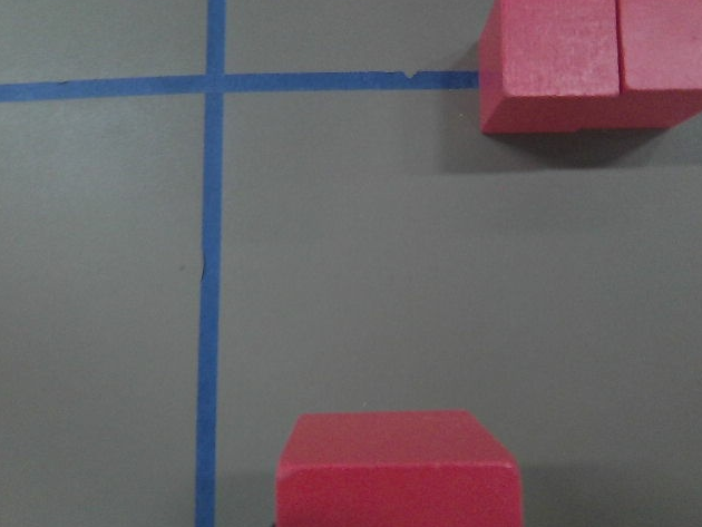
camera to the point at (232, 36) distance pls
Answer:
Depth: 27.8 cm.
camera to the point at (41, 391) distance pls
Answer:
Depth: 26.7 cm.
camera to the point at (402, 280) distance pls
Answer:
Depth: 26.7 cm.
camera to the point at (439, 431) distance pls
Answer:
Depth: 14.1 cm.
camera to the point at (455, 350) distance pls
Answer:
Depth: 26.4 cm.
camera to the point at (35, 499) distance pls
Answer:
Depth: 26.3 cm.
